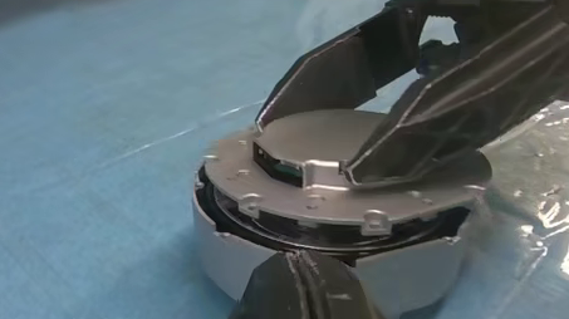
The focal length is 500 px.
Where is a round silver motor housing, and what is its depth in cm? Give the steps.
Pixel: (273, 194)
Opposite edges: (194, 190), (469, 229)
Size in pixels = √((469 - 194)² + (229 - 190)²) = 278 px
True size ≈ 8.5 cm
Depth = focal length · true size / size in pixels = 500 · 8.5 / 278 = 15.3 cm
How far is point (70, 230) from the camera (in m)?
0.21
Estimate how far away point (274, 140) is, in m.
0.16
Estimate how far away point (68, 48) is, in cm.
39.0
